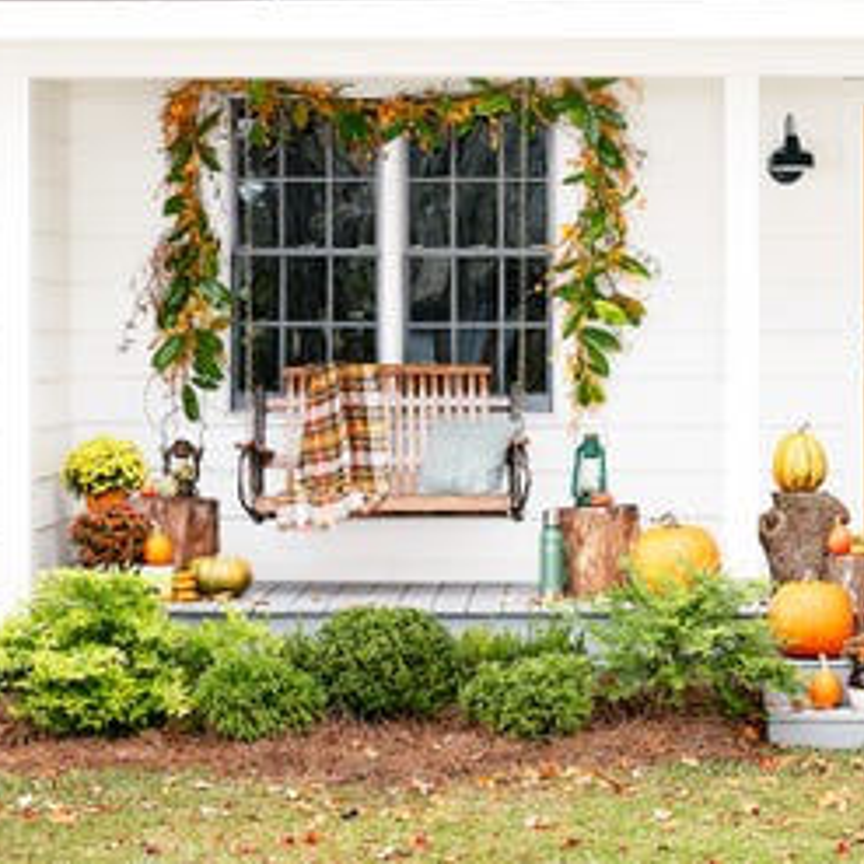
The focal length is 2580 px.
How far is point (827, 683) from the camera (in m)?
10.156
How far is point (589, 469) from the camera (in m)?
11.539
